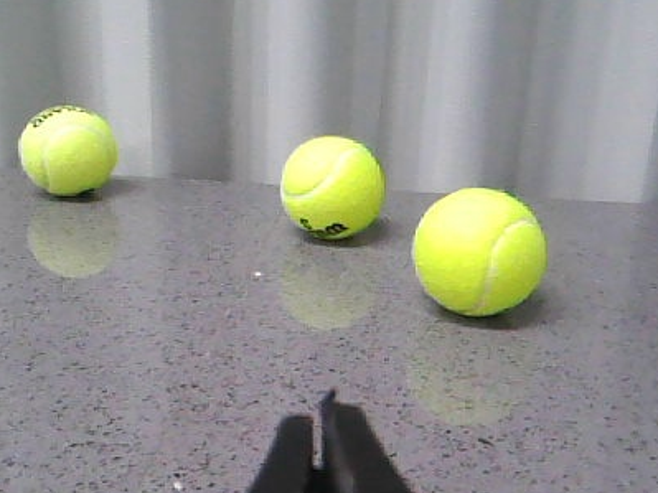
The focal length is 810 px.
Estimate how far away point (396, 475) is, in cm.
9.3
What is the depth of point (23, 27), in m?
0.67
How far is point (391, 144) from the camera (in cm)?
67.9
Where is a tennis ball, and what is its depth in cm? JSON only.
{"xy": [480, 249], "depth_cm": 39.5}
